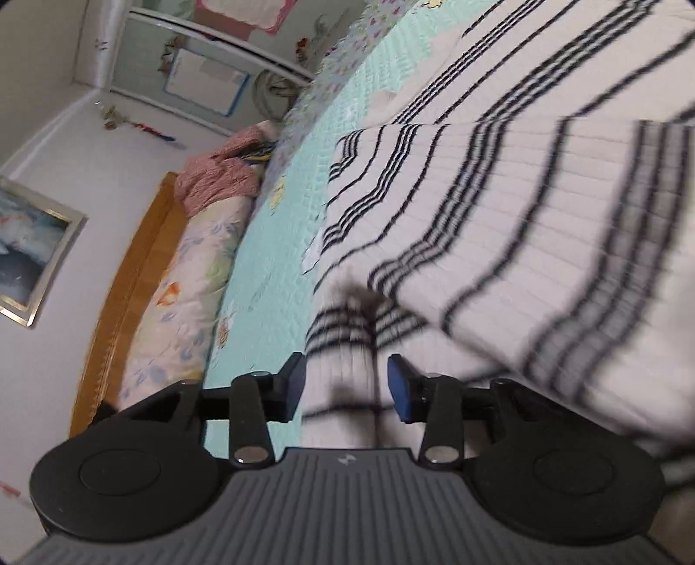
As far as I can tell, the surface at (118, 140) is 65.2 inches from the camera.
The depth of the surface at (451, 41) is 8.8 inches.
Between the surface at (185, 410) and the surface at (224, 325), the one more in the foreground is the surface at (185, 410).
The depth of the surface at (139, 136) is 69.6 inches.
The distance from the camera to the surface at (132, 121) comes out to 69.2 inches.
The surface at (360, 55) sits 23.7 inches from the camera.
